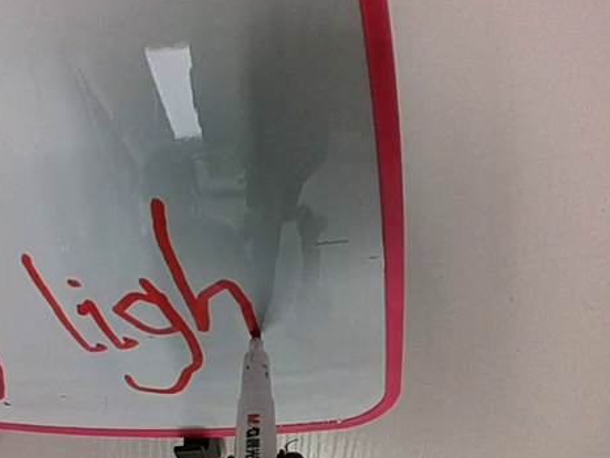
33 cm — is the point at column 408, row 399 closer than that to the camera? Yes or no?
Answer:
Yes.
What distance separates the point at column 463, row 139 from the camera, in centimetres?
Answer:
23.0 cm.
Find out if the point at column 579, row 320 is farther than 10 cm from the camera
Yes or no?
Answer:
Yes.
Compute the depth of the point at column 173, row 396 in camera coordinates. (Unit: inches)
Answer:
6.8 in.
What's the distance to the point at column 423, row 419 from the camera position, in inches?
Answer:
8.3 in.
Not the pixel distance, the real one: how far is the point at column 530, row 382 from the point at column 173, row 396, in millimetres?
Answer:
179 mm.
